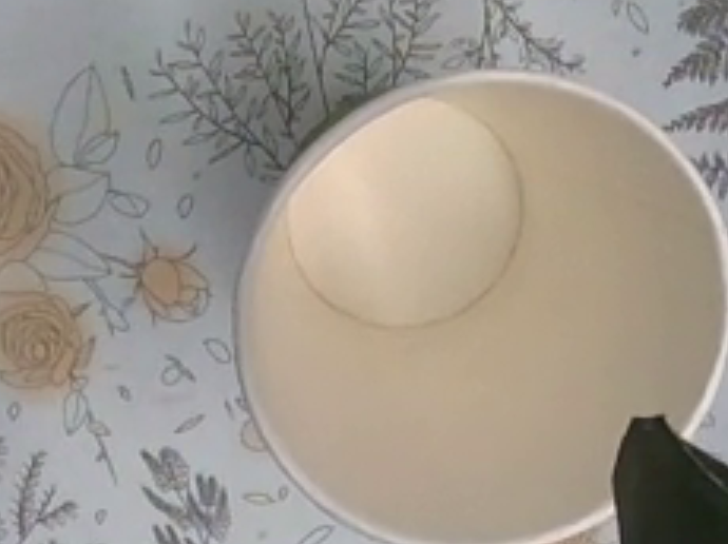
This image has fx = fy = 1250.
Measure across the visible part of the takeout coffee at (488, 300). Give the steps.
Physical size ≈ 9.0 cm
Edge pixels: (306, 489), (653, 130)
Apparent size = √((653 - 306)² + (489 - 130)²) = 499 px
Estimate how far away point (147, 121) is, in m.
0.314
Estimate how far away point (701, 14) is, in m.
0.315
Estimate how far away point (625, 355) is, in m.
0.255
